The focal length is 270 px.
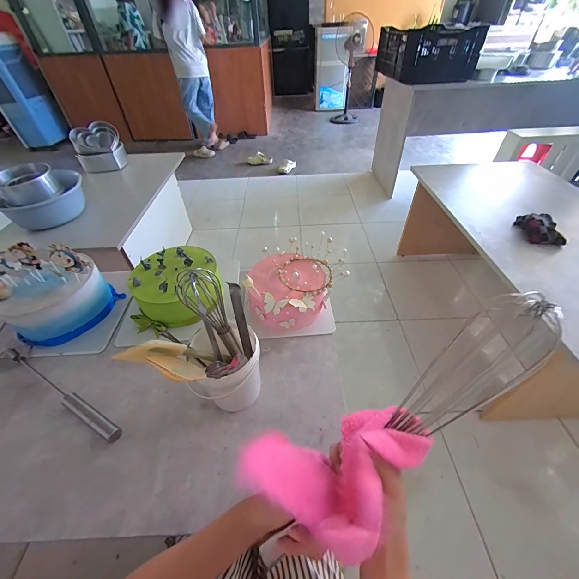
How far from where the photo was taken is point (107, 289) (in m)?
0.67

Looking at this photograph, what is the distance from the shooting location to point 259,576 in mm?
430

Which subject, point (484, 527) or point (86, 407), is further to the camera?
point (484, 527)

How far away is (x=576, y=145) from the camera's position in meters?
1.40

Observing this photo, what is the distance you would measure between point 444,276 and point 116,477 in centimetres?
144.6

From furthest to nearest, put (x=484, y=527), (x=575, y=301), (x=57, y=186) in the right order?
1. (x=57, y=186)
2. (x=484, y=527)
3. (x=575, y=301)

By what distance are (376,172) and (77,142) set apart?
191.0 cm

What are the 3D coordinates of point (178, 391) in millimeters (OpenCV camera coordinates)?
(-212, 194, 523)

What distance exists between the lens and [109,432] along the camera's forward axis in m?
0.46

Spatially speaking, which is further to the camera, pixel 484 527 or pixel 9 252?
pixel 484 527

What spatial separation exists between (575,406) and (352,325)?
0.75 meters

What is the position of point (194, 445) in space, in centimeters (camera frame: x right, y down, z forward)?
(-16.1, 26.3, 46.3)

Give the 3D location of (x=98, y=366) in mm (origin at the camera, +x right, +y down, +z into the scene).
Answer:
(-401, 161, 574)

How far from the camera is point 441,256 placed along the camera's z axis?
4.509 ft

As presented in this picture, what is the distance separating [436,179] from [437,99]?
3.041 feet

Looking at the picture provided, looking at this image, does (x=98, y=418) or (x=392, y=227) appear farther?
(x=392, y=227)

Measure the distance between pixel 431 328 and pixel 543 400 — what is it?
39.4 centimetres

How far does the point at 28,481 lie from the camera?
1.411 ft

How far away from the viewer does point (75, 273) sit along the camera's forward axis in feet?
1.92

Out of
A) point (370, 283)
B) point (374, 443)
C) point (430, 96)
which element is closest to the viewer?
point (374, 443)

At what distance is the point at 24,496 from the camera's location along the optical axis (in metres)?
0.42

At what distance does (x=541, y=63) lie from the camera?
1.72 m

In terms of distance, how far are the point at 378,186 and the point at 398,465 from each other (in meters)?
2.27
